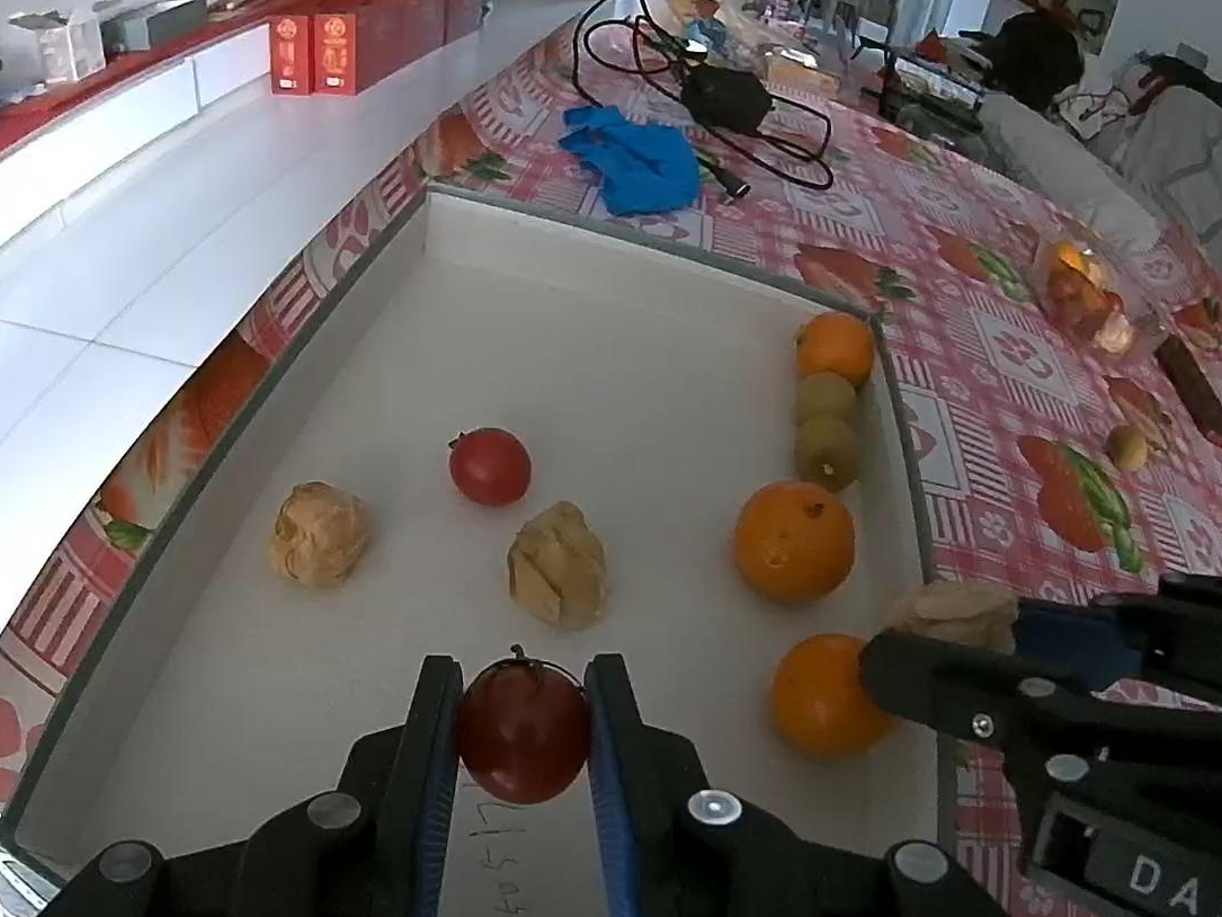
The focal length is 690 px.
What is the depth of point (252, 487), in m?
0.201
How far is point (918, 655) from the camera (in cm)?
12.5
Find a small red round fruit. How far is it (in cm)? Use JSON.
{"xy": [491, 468], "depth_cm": 20.1}
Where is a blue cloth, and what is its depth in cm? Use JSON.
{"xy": [632, 156], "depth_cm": 39.7}
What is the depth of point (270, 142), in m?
1.628
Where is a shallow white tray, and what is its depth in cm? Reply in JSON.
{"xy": [605, 277], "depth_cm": 29.1}
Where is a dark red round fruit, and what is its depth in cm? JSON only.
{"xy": [522, 733], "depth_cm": 10.4}
